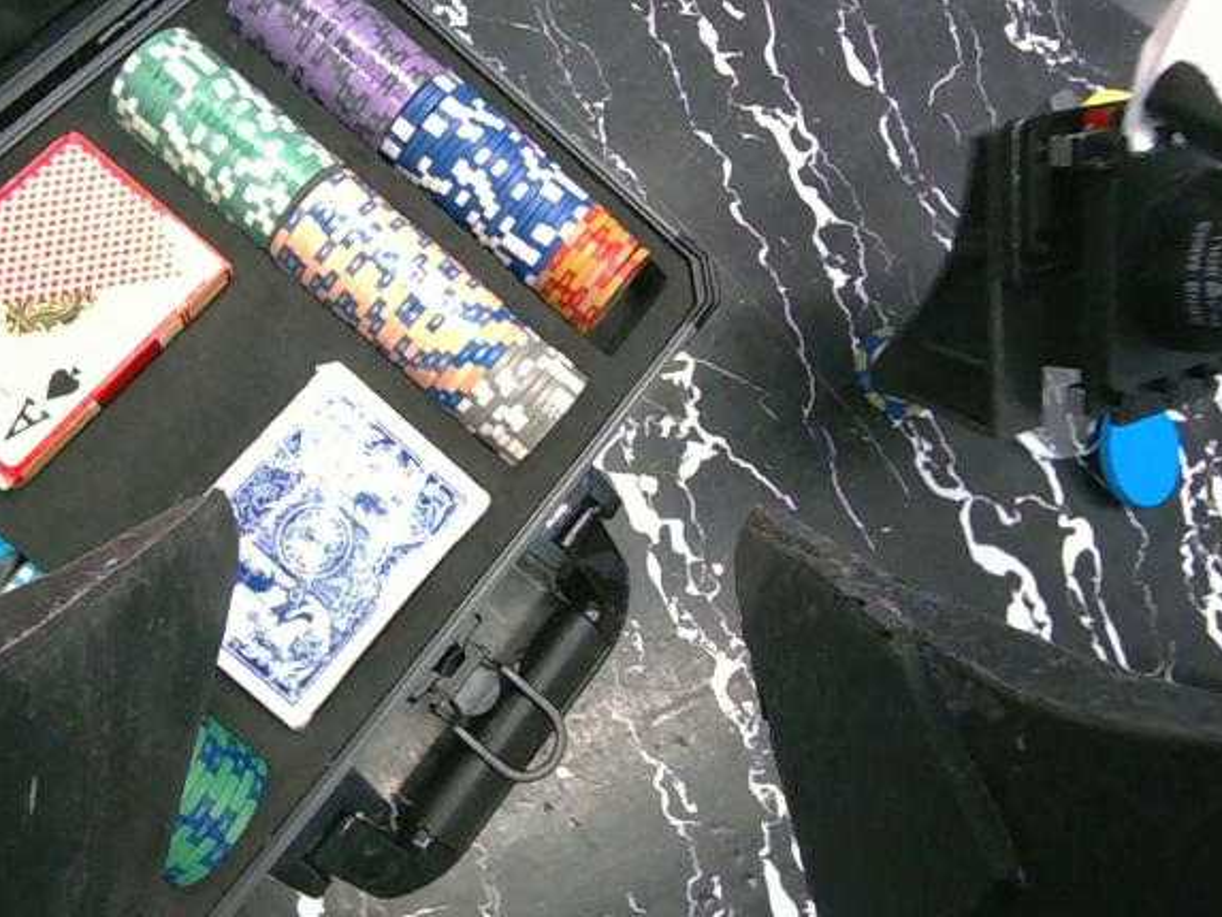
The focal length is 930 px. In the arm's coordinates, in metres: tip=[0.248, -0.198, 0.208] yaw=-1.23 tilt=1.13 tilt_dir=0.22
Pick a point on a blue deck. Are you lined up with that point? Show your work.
Blue deck: at (340, 521)
Where the gripper would land if lowered vertically: (376, 575)
Error right in the picture ≈ -0.011 m
Error up in the picture ≈ 0.016 m
Picture right, in the arm's axes = (cos(yaw), sin(yaw)) = (cos(-1.23), sin(-1.23)) = (0.334, -0.942)
Picture up, in the arm's axes = (-sin(yaw), cos(yaw)) = (0.942, 0.334)
Move = error right × picture right + error up × picture up = -0.011 × (0.334, -0.942) + 0.016 × (0.942, 0.334) = (0.011, 0.016) m
New position = tip + move = (0.248, -0.198) + (0.011, 0.016) = (0.259, -0.182) m
Length of the move = √(0.011² + 0.016²) = 0.019 m
Lined up (within 0.02 m)? 0.019 < 0.02, so yes
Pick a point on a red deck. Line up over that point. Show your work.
Red deck: at (33, 301)
Where the gripper would land if lowered vertically: (376, 575)
Error right in the picture ≈ -0.103 m
Error up in the picture ≈ 0.076 m
Picture right, in the arm's axes = (cos(yaw), sin(yaw)) = (cos(-1.23), sin(-1.23)) = (0.334, -0.942)
Picture up, in the arm's axes = (-sin(yaw), cos(yaw)) = (0.942, 0.334)
Move = error right × picture right + error up × picture up = -0.103 × (0.334, -0.942) + 0.076 × (0.942, 0.334) = (0.037, 0.122) m
New position = tip + move = (0.248, -0.198) + (0.037, 0.122) = (0.285, -0.076) m
Length of the move = √(0.037² + 0.122²) = 0.127 m
Lined up already (within 0.02 m)? 0.127 ≥ 0.02, so no
